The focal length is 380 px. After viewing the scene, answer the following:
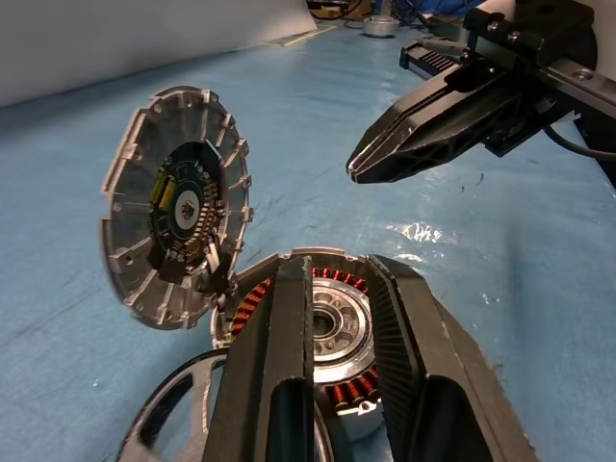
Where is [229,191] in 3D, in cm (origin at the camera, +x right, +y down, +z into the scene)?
(-3.6, -1.9, 17.6)

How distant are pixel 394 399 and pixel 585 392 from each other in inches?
6.51

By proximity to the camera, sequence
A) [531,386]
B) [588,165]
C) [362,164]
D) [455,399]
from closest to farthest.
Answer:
1. [455,399]
2. [362,164]
3. [531,386]
4. [588,165]

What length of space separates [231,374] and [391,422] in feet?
0.113

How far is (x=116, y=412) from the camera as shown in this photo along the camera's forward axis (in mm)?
164

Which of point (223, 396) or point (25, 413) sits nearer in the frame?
point (223, 396)

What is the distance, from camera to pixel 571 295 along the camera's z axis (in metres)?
0.236

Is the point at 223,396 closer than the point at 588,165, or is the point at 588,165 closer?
the point at 223,396

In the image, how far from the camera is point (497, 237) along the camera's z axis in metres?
0.285

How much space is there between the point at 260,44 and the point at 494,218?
30.37 inches

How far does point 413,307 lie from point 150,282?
90mm

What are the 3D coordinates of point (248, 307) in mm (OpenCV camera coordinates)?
(-28, 36, 181)

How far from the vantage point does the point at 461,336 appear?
0.069 meters

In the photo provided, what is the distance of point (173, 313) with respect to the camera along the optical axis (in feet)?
0.463

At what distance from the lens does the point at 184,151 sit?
0.468 ft

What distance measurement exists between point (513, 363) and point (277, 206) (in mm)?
194

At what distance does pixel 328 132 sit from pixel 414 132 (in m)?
0.305

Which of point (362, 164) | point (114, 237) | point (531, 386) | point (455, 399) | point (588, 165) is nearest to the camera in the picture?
point (455, 399)

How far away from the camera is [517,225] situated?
0.975ft

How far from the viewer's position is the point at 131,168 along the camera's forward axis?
0.370 ft

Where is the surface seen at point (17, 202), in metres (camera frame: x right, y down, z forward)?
(-0.234, -0.024, 0.302)

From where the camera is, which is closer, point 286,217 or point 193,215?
point 193,215

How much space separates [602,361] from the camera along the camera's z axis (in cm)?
19.7
